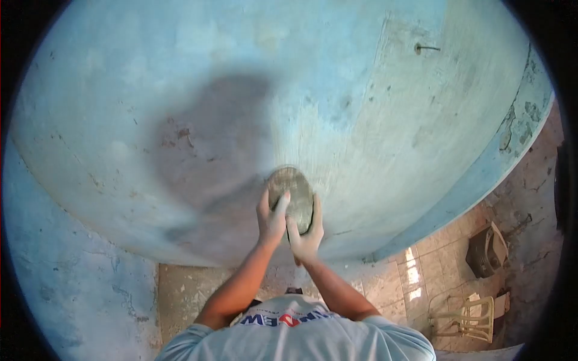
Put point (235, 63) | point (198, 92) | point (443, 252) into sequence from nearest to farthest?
point (235, 63) < point (198, 92) < point (443, 252)

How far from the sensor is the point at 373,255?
140.2 cm

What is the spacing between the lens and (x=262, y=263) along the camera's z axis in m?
0.396

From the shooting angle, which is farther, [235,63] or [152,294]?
[152,294]

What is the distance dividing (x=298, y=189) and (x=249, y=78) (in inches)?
10.50

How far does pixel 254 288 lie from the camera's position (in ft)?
1.237

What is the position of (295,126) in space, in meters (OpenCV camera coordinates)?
(0.016, -0.120, 0.351)

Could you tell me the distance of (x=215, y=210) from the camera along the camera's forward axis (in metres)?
0.614

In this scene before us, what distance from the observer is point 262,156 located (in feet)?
1.361

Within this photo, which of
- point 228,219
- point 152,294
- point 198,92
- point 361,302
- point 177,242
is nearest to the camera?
point 198,92

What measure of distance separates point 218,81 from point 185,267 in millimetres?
1633

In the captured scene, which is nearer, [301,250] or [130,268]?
[301,250]

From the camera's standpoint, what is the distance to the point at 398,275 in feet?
4.288

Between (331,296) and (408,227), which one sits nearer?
(331,296)

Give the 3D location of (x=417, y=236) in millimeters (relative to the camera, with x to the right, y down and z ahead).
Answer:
(796, 300, 900)

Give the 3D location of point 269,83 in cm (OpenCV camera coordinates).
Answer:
(-2.9, -17.2, 27.1)

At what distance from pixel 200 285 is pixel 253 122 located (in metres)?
1.500

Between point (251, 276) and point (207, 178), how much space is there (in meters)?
0.268

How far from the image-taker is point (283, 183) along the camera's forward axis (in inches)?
16.95

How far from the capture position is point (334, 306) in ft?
1.254

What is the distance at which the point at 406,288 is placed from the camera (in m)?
1.229

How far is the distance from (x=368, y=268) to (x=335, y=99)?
151.9 centimetres

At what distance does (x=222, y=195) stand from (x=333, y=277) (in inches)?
15.32
